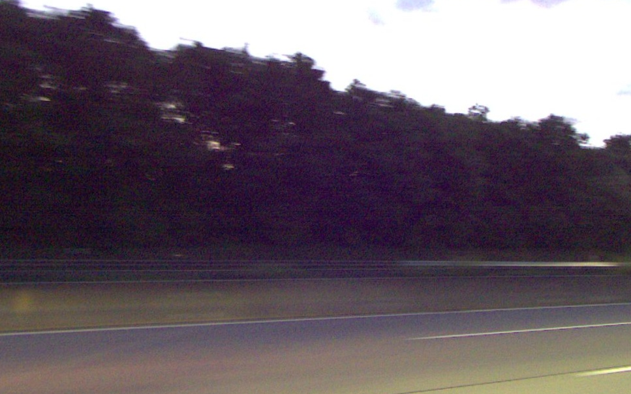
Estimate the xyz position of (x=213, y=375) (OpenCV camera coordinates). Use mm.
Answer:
(-1223, 2058, 7642)

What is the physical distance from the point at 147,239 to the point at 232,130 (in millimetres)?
8332

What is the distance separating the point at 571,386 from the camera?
696 cm

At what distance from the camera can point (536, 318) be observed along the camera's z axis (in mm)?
14158

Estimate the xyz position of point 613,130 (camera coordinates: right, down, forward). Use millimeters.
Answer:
(33531, -7239, 71511)

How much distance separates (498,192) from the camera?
5522 cm

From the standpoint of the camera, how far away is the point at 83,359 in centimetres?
860

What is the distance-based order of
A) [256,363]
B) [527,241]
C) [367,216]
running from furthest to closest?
[527,241]
[367,216]
[256,363]

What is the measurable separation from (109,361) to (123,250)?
29.5 meters

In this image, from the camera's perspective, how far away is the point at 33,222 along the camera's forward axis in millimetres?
35506

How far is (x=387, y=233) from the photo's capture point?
46996 mm

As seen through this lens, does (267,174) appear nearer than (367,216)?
Yes

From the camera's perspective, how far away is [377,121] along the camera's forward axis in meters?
45.3

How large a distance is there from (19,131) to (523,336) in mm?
29259

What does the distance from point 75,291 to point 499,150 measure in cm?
4592

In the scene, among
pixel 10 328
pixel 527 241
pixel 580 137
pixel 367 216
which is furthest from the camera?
pixel 580 137

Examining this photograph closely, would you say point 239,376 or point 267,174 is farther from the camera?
point 267,174

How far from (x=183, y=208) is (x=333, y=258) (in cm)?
1027

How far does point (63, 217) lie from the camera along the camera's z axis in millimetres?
36215

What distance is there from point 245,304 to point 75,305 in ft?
11.3

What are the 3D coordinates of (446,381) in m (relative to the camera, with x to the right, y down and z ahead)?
(1.50, 2.05, 7.19)

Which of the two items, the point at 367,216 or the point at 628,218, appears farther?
the point at 628,218

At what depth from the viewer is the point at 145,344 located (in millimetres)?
9977
